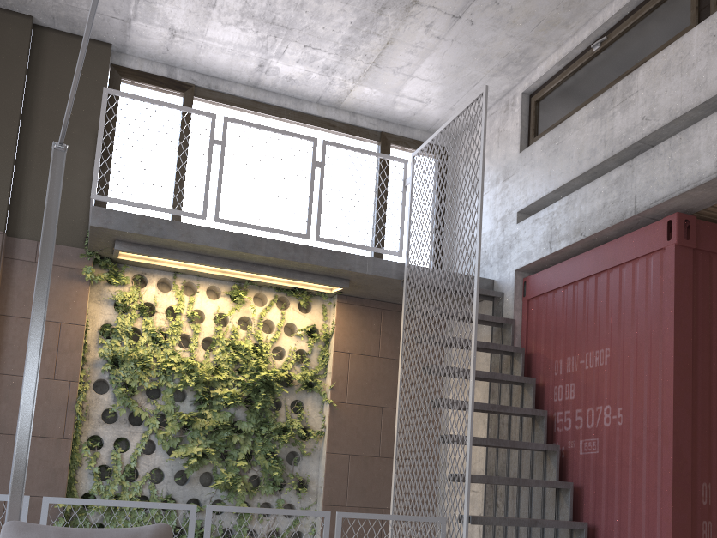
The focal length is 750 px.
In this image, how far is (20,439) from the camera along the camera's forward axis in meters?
3.41

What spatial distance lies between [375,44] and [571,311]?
298 cm

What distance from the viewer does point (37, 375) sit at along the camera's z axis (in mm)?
3497

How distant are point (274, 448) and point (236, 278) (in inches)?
65.3

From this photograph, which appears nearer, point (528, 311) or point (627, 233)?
point (627, 233)

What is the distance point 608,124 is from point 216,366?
4077 mm

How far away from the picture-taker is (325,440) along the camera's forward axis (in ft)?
23.6

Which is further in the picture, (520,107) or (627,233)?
(520,107)

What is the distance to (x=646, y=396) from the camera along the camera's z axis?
17.0 feet

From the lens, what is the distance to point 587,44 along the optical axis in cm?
668

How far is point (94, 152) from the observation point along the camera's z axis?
23.4 feet

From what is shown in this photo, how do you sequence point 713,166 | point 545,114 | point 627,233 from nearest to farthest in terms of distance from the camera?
point 713,166 → point 627,233 → point 545,114

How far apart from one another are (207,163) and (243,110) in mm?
1546

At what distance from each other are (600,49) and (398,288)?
2.64 meters

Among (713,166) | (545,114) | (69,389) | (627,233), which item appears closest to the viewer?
(713,166)

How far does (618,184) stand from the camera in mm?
5780

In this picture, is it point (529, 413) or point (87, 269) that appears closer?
point (529, 413)

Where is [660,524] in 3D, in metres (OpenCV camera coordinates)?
(2.02, 1.69, 4.79)

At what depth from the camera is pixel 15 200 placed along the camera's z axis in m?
6.79

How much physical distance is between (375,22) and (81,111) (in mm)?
2760

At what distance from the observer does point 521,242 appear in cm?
696

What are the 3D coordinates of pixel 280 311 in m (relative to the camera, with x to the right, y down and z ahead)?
(-0.77, 0.42, 7.50)

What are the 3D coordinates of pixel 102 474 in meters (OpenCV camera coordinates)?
(-2.34, 1.86, 6.71)
